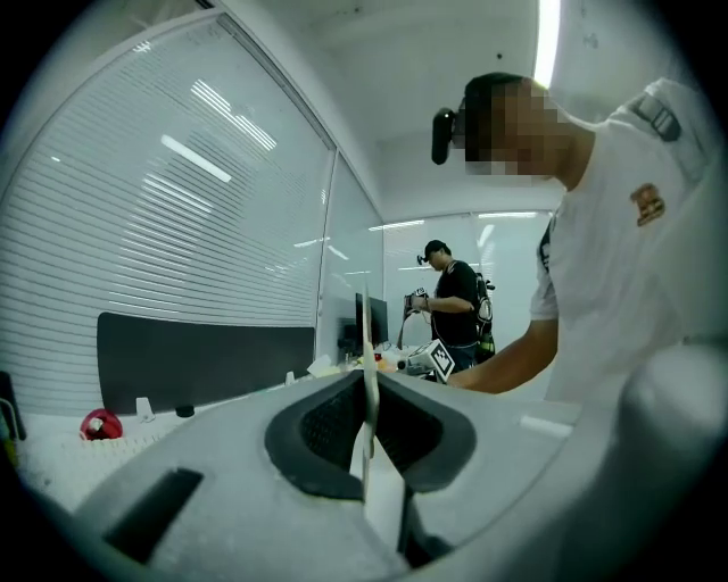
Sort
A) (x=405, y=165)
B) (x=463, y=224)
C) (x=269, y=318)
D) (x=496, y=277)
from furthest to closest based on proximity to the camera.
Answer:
1. (x=405, y=165)
2. (x=463, y=224)
3. (x=496, y=277)
4. (x=269, y=318)

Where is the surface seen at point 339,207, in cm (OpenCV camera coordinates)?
(-18.1, -60.5, 120.7)

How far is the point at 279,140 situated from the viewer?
65.3 cm

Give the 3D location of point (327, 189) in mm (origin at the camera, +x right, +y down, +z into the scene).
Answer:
(-250, -673, 1058)

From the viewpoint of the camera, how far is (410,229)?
215.2 centimetres

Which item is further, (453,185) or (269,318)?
(453,185)

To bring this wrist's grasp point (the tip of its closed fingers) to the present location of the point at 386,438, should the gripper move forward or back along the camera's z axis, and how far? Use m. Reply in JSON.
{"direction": "back", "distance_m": 0.031}

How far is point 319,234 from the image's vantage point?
97.6 centimetres

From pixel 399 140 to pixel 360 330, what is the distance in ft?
10.284

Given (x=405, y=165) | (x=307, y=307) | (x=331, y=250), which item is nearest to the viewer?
(x=307, y=307)

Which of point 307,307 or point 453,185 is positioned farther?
point 453,185

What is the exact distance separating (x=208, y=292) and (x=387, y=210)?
7.495ft

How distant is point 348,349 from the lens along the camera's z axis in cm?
83.3

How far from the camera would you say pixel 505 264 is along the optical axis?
1676mm

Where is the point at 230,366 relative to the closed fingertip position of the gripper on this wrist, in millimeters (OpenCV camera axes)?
(-431, 196, 326)

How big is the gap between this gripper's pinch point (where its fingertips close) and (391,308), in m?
1.999

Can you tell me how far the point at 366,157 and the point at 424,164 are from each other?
1003 millimetres

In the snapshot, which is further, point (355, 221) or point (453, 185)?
point (453, 185)

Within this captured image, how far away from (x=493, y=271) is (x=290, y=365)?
216.9 centimetres

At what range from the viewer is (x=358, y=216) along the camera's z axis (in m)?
1.531

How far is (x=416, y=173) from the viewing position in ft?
7.170

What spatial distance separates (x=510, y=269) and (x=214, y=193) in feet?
8.304

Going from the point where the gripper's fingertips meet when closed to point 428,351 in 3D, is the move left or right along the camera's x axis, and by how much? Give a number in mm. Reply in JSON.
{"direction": "right", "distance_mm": 112}

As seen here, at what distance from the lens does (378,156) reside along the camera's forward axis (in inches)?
86.99

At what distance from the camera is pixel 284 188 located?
0.722 m

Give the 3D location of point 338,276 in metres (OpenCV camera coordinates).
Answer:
(-0.173, -0.078, 1.157)

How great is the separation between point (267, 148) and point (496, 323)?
7.943ft
